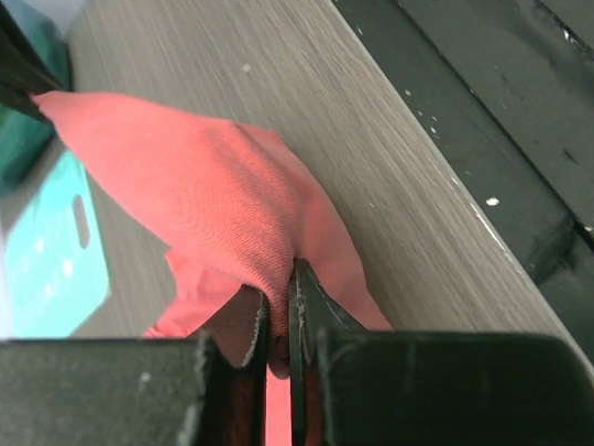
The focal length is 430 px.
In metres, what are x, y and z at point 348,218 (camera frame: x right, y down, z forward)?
(0.038, -0.003, 0.327)

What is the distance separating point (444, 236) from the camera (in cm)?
28.1

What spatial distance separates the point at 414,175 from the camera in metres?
0.298

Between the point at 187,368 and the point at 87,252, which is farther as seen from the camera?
the point at 87,252

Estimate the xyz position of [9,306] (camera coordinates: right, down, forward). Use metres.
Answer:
(-0.488, 0.142, 0.724)

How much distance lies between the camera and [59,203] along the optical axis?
2.090ft

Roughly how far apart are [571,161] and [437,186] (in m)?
0.077

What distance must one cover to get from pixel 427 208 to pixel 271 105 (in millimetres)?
174

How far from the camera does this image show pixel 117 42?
57.2cm

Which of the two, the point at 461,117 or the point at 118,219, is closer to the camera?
the point at 461,117

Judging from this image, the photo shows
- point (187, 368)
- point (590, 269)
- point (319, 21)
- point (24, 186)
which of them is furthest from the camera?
point (24, 186)

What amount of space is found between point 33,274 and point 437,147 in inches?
25.60

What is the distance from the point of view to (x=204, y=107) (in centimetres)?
44.4

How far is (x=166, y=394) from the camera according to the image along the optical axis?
3.2 cm

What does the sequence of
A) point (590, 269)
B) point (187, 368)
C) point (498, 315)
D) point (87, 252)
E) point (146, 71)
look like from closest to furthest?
point (187, 368) < point (590, 269) < point (498, 315) < point (146, 71) < point (87, 252)

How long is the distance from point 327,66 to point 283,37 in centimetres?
6.3

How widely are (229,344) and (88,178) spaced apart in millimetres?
583

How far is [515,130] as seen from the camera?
10.30 inches

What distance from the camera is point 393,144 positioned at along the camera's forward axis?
30.9 centimetres

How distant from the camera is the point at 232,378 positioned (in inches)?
1.77

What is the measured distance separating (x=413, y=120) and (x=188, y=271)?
0.254 meters

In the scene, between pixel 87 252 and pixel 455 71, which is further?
pixel 87 252

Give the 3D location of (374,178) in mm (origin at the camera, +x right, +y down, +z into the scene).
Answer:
(57, -32, 316)
